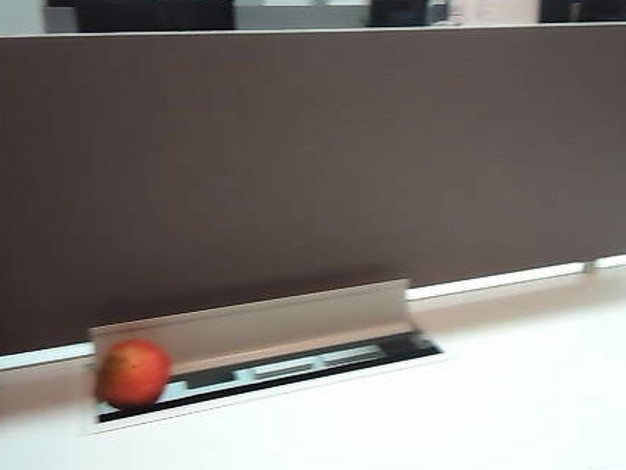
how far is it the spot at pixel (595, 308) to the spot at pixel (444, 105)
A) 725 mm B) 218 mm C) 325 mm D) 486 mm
C
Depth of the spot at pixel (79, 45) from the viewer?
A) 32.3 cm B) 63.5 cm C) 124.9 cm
B
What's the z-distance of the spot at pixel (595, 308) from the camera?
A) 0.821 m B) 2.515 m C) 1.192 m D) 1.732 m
A
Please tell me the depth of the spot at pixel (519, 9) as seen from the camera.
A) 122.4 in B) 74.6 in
A
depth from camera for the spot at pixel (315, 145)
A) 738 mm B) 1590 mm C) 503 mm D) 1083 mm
A
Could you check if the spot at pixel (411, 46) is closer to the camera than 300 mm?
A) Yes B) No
B
